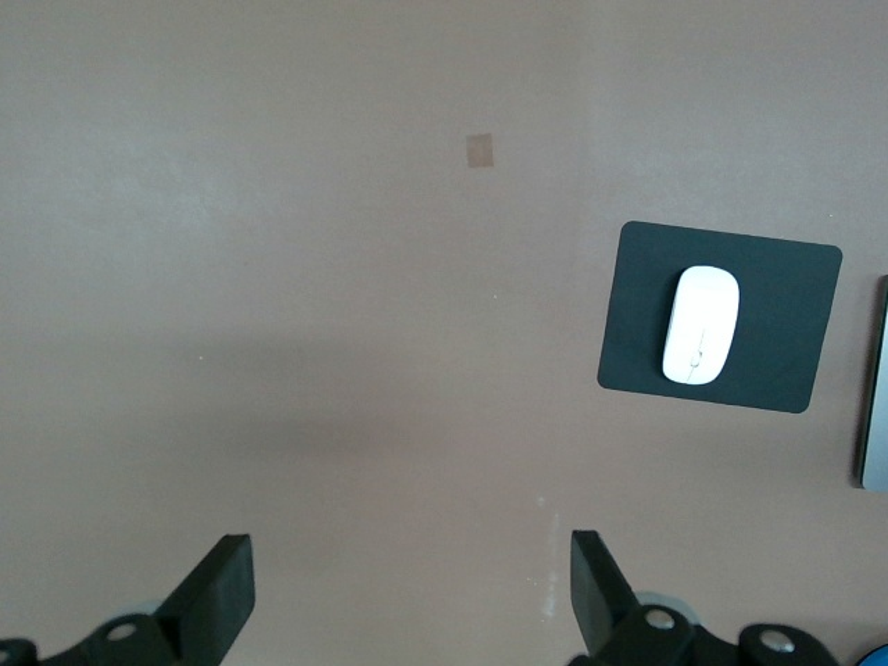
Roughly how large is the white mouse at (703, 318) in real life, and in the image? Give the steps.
Actual size ≈ 11.0 cm
Edge pixels: (690, 383), (714, 266)
Size in pixels = sqrt((714 - 690)^2 + (383 - 266)^2) = 119 px
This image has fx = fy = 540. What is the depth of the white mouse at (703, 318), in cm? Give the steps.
Distance from the camera = focal length * actual size / size in pixels = 540 * 11.0 / 119 = 49.9 cm
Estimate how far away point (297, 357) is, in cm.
54.3
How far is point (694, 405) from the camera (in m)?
0.526
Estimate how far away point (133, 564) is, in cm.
58.8
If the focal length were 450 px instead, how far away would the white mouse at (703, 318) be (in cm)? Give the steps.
Distance from the camera = focal length * actual size / size in pixels = 450 * 11.0 / 119 = 41.6 cm
